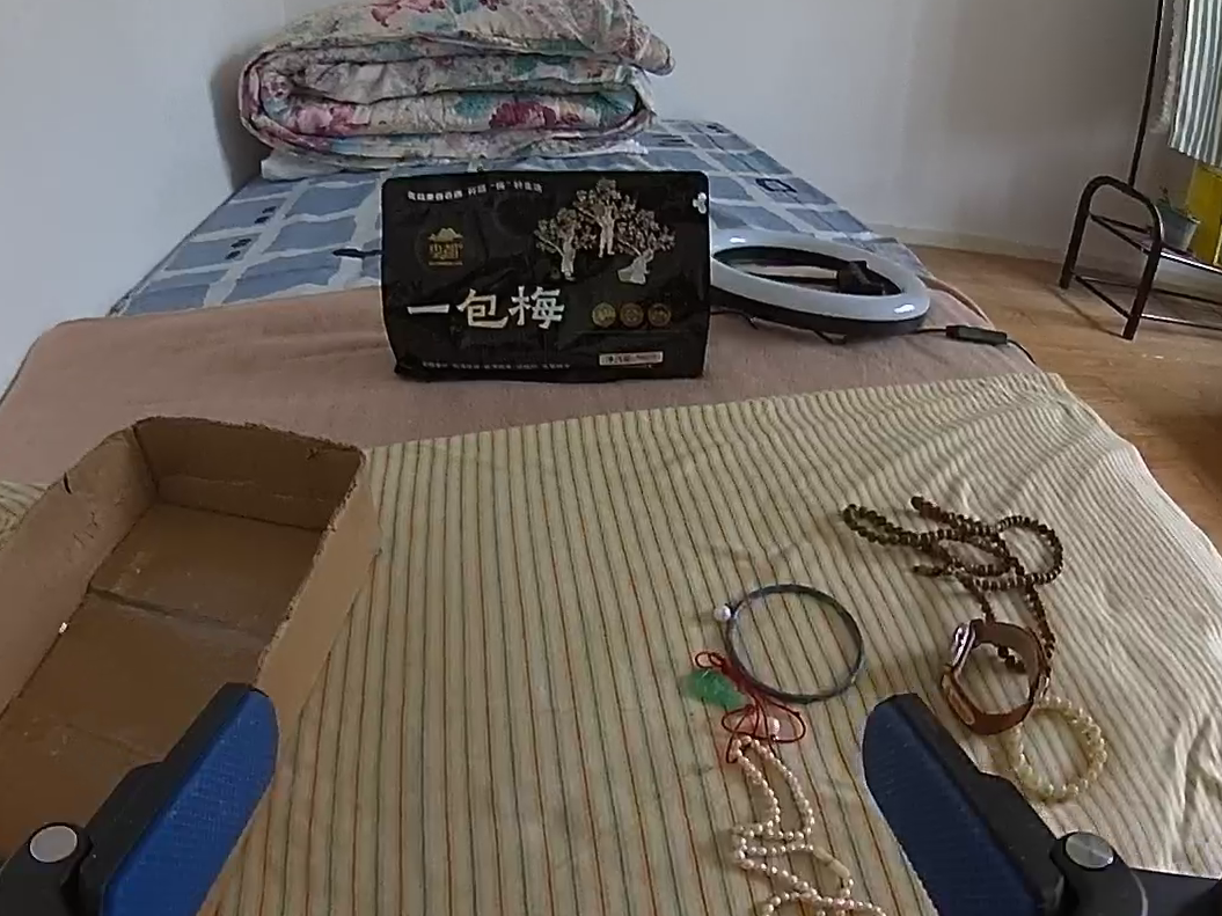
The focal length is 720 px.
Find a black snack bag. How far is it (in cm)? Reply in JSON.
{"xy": [547, 287], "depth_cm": 49.6}
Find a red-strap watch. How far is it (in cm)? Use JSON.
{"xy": [996, 678], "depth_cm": 30.6}
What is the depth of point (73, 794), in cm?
23.9
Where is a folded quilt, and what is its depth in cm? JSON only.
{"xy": [446, 61], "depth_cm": 103.4}
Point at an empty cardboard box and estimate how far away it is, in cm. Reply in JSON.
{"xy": [122, 617], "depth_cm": 32.1}
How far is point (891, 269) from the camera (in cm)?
67.6
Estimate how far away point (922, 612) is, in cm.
33.9
